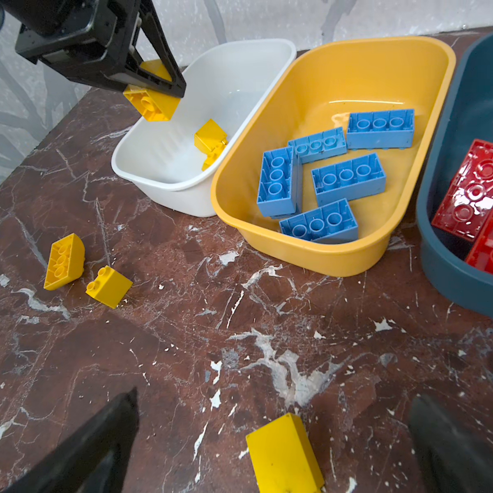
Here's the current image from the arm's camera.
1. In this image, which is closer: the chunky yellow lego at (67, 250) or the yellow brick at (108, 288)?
yellow brick
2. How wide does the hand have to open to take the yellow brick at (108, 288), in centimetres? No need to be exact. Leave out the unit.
3
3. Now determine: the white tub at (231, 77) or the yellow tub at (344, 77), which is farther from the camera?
white tub
